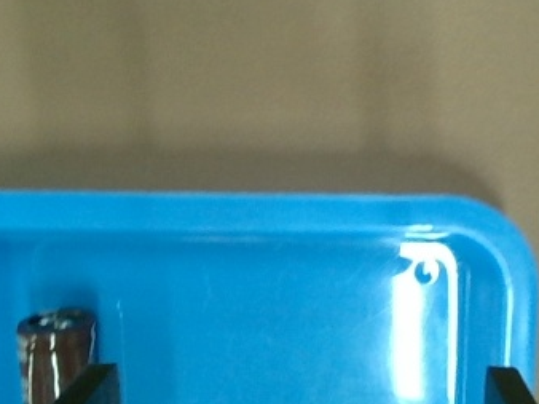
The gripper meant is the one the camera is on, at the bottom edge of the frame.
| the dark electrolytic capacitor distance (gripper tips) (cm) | 12.4 |
